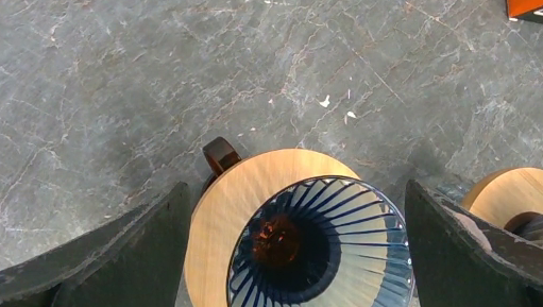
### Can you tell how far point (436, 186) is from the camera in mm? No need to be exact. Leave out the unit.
402

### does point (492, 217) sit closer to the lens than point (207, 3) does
yes

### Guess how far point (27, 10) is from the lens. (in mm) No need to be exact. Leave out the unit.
310

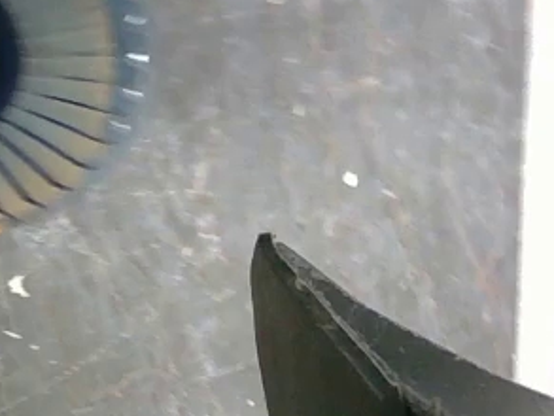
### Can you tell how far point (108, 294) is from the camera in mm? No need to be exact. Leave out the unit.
392

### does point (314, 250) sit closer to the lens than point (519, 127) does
yes

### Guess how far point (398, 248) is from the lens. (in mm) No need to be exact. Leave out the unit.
509

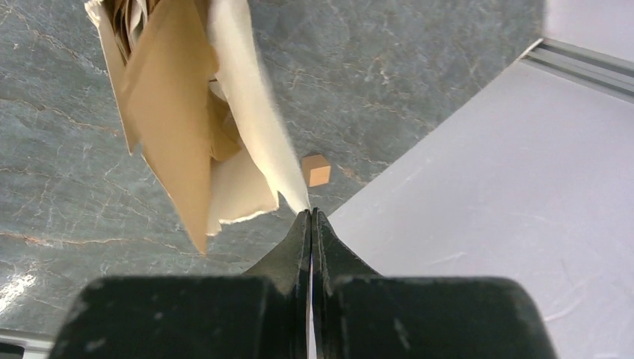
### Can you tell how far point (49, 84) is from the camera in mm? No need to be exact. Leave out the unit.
228

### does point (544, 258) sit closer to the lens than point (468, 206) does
yes

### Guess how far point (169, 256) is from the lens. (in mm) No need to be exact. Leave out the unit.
372

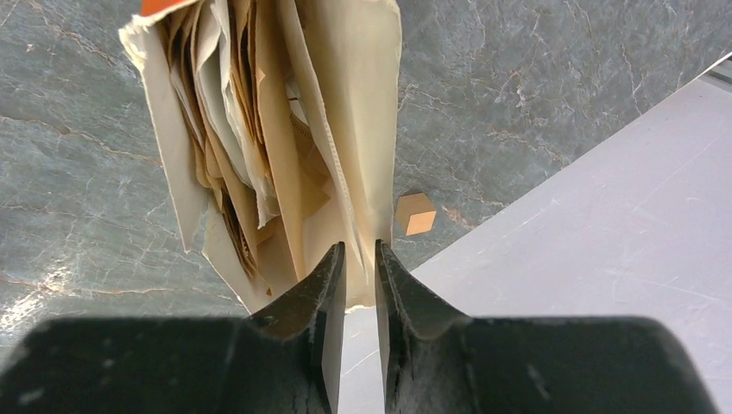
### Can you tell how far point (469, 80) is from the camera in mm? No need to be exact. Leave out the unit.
271

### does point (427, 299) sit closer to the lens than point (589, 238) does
yes

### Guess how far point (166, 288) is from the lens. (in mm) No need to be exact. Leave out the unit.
301

